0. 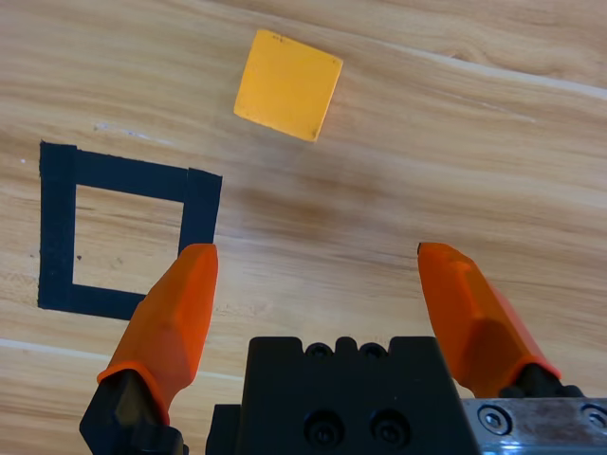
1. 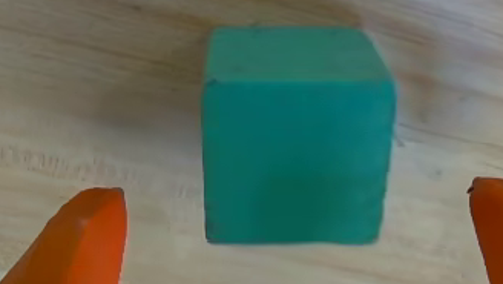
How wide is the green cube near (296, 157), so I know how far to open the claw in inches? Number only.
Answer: 1.6
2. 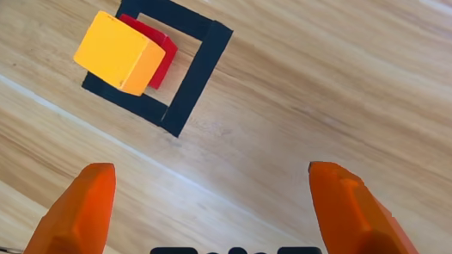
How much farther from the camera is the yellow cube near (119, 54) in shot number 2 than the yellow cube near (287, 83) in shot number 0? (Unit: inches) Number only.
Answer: 2.3
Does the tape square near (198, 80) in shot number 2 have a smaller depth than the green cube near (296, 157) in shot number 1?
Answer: no
